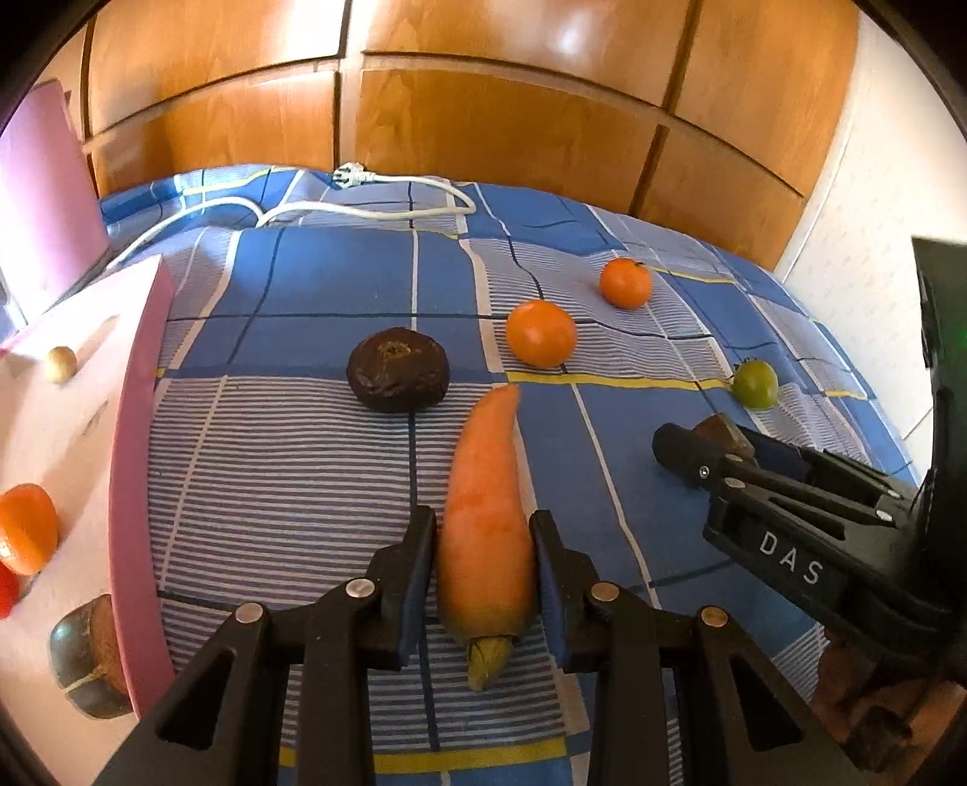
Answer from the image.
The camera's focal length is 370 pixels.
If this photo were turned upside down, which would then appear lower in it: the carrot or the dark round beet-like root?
the dark round beet-like root

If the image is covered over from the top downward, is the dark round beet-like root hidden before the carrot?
yes

